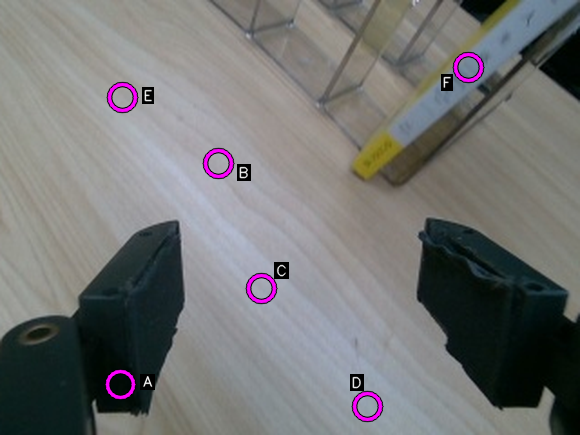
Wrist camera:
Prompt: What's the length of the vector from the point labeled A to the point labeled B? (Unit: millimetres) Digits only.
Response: 179

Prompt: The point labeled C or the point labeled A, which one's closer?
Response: point labeled A

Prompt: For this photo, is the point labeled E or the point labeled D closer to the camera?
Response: point labeled D

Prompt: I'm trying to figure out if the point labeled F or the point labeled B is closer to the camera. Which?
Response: point labeled F

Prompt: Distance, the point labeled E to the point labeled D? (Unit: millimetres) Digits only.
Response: 222

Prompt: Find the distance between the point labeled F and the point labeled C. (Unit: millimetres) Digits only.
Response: 150

